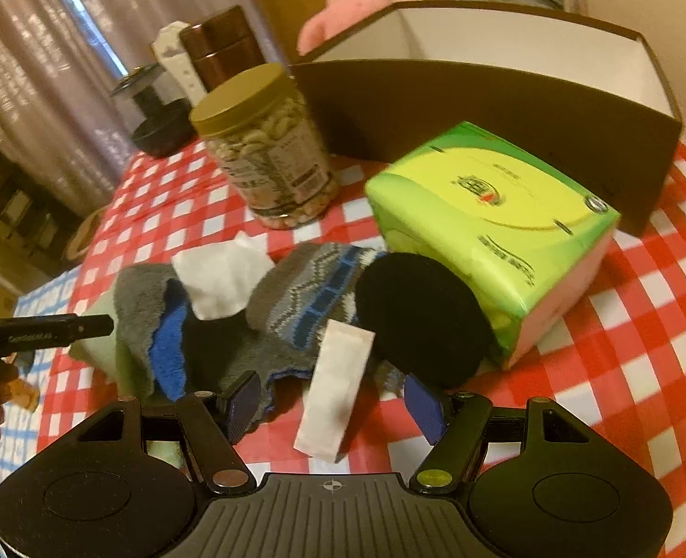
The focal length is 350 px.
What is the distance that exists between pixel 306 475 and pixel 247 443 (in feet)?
0.612

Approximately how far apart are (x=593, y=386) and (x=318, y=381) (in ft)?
0.585

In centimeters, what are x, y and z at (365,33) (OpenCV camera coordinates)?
(3.0, -30.8, 35.5)

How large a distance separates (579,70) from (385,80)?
0.292 meters

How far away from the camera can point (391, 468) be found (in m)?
0.186

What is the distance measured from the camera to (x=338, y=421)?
0.198 meters

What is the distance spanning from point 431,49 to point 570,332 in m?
0.435

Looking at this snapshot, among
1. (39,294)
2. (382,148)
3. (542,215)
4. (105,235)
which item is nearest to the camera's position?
(542,215)

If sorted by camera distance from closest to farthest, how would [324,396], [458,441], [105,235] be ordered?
[458,441] → [324,396] → [105,235]

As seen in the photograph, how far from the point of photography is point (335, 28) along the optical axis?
1.373 feet

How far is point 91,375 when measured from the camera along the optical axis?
0.970 feet

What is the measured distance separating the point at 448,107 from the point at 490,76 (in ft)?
0.164

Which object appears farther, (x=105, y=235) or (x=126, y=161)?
(x=126, y=161)

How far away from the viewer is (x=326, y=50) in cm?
32.1

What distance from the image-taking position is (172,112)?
0.497 m

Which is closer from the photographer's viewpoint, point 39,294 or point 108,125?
point 39,294

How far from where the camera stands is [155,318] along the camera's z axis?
0.217 meters

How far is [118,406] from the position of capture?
8.0 centimetres

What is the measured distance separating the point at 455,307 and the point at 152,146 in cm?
57.2

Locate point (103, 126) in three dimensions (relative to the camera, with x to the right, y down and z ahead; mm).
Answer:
(-1188, -784, 1314)

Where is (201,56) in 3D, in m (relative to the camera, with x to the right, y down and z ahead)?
(-0.209, -0.339, 0.413)

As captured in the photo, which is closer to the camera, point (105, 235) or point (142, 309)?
point (142, 309)

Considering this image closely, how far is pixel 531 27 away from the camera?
301 mm
